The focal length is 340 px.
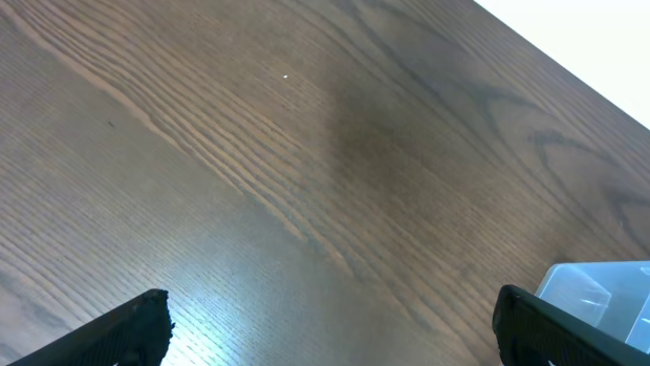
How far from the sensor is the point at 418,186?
37.7 cm

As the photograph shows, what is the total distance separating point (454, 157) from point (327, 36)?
0.201 metres

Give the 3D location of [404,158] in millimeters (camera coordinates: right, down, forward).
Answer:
(88, -27, 380)

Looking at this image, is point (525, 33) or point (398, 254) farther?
point (525, 33)

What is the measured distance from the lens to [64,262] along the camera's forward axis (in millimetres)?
314

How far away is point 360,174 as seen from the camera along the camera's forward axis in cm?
36.9

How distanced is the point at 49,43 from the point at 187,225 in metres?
0.234

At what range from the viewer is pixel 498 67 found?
41.6 centimetres

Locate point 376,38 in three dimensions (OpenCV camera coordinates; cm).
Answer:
(6.1, -16.9, 39.8)

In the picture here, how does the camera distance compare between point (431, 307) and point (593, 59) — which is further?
point (593, 59)

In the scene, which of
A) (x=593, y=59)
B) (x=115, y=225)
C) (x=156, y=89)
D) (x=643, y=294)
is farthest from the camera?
(x=593, y=59)

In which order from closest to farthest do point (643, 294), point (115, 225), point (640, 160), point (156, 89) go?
point (643, 294)
point (115, 225)
point (156, 89)
point (640, 160)

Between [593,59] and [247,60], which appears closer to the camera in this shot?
[247,60]

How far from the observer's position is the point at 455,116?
15.63 inches

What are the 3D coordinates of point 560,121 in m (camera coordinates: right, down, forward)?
(0.291, -0.076, 0.417)

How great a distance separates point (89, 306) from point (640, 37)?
0.605 metres

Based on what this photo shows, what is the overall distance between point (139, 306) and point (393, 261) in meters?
0.307

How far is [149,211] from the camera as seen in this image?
33.2 centimetres

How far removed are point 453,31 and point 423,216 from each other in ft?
0.757

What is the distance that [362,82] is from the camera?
38.7 centimetres

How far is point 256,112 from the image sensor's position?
0.364m

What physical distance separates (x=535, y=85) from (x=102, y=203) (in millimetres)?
506

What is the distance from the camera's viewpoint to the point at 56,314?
0.307 meters
